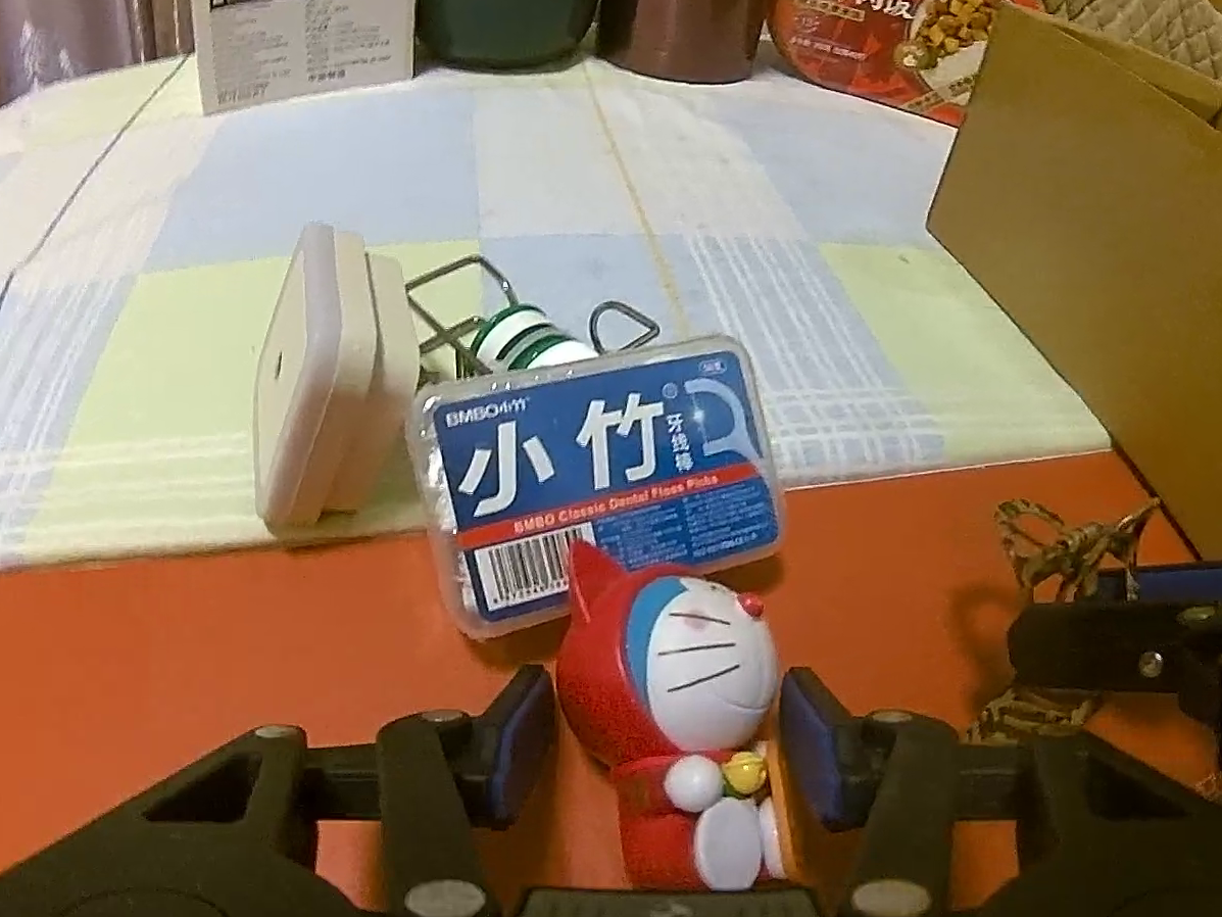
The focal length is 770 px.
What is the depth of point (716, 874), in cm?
11.9
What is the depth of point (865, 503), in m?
0.229
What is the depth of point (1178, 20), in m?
0.521
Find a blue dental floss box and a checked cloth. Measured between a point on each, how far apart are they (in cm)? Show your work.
Blue dental floss box: pixel (598, 500), depth ~ 16.8 cm
Checked cloth: pixel (791, 204), depth ~ 34.6 cm
Gap in the image plane ~ 16.0 cm
Depth gap = 34.6 - 16.8 = 17.8 cm
Straight-line distance = sqrt(gap in the image plane**2 + depth gap**2) = sqrt(16.0**2 + 17.8**2) = 23.9 cm
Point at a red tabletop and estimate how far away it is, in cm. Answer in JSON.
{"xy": [127, 665], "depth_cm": 15.3}
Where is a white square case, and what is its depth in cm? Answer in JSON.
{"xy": [323, 380], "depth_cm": 15.2}
